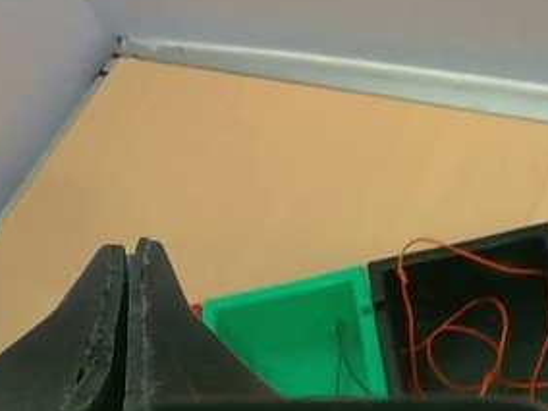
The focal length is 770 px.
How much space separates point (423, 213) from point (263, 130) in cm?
18.7

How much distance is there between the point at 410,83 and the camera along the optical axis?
71.3cm

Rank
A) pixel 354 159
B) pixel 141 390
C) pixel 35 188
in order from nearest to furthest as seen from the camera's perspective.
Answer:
pixel 141 390 < pixel 354 159 < pixel 35 188

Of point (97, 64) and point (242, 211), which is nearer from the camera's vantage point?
point (242, 211)

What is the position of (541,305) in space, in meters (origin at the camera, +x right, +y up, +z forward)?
(0.176, -0.066, 0.546)

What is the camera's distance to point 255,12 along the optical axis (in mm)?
755

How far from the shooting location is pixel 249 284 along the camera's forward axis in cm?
64.8

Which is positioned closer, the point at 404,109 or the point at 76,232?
the point at 404,109

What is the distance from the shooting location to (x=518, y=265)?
51.3 cm

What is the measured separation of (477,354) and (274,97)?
1.070 feet

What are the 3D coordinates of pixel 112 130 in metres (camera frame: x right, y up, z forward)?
(-0.178, 0.083, 0.823)

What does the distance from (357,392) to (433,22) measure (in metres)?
0.31

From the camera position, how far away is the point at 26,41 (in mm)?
817

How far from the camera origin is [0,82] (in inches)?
31.68

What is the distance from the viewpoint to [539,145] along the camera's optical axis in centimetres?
62.7

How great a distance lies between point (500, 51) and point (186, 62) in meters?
0.35

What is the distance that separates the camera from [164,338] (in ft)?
0.31

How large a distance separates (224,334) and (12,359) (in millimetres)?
483

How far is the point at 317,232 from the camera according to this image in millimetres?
652

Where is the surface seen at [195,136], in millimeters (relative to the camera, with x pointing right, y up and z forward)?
(-80, 71, 770)

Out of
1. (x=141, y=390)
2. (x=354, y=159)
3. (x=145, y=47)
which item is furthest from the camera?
(x=145, y=47)

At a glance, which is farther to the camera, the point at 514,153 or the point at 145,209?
the point at 145,209

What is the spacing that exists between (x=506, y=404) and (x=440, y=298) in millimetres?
522
